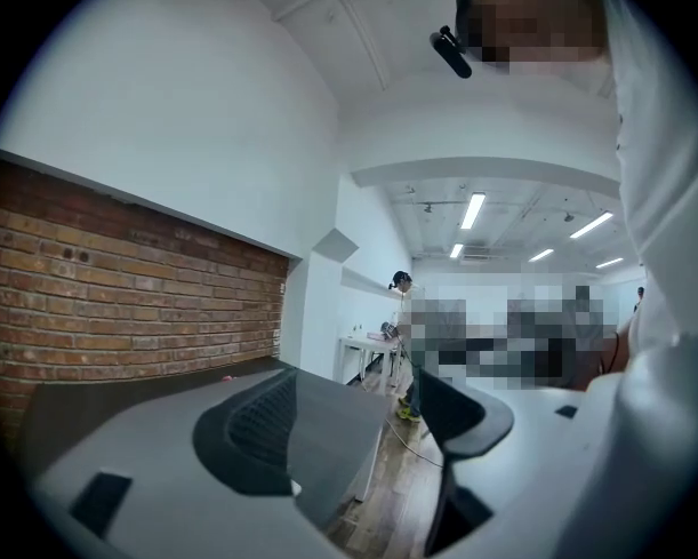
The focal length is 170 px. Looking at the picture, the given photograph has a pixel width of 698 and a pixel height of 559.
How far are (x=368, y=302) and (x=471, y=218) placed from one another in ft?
7.84

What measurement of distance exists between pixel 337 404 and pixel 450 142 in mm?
1635

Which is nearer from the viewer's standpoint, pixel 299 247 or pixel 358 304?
pixel 299 247

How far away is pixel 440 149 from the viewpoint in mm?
913

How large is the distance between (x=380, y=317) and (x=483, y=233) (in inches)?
130.35

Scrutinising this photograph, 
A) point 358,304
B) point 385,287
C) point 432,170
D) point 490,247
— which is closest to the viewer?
point 432,170

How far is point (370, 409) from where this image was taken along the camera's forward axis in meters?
0.58

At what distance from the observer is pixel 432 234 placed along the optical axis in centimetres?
402.8

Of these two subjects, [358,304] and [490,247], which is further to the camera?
[490,247]

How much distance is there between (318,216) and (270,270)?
1.504 feet

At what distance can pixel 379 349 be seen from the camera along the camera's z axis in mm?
1621

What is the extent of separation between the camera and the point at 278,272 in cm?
108.5

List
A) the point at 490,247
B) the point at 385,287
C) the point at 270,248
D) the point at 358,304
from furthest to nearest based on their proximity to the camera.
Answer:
1. the point at 490,247
2. the point at 385,287
3. the point at 358,304
4. the point at 270,248

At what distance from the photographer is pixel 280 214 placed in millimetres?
897

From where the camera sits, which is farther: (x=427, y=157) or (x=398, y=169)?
(x=398, y=169)

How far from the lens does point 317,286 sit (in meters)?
1.15

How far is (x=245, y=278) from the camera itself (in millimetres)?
874

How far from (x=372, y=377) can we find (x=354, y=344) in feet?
3.92

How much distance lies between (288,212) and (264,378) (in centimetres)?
103.1

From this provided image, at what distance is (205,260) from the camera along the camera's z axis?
2.209 feet

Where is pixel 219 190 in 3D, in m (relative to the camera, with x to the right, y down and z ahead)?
(-0.541, -0.374, 0.586)

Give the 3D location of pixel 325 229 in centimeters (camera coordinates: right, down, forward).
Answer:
(-15.0, -31.4, 105.2)

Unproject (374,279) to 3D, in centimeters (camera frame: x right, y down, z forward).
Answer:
(33.6, 0.0, 228.3)
